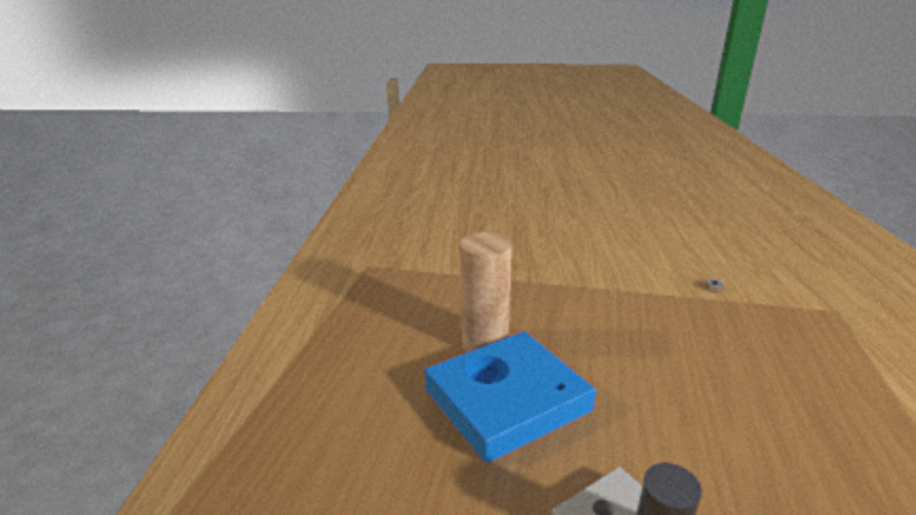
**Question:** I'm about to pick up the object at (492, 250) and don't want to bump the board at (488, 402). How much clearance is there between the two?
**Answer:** 0.6cm

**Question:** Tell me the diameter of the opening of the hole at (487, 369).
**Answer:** 2.9cm

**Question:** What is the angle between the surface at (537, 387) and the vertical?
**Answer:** 90°

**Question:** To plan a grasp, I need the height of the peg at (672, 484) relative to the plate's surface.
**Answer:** 4.1cm

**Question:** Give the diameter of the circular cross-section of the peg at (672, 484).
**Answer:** 2.4cm

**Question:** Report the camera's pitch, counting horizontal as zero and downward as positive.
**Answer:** 27°

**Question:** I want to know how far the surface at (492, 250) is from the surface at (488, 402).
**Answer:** 9.9cm

